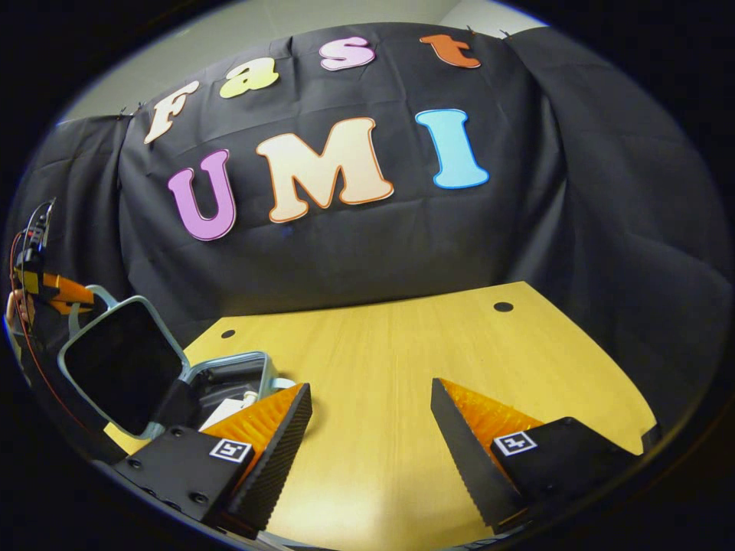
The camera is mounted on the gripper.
Query: Checking: how far is the small pale-blue hard-shell suitcase @ (238, 366) from my camera right now?
Result: 0.458 metres.
Query: Could you estimate how far the yellow wooden worktop @ (398, 383) is from the camera?
Result: 0.440 metres.
Query: camera to the spot at (247, 128) longer than camera to the spot at (407, 392)?
Result: Yes.
Query: Judging by depth only, is the spot at (442, 231) nearer to the viewer than the spot at (545, 343)?
Result: No.
Query: How much distance separates the camera from the spot at (264, 350)?
Result: 0.613 metres.
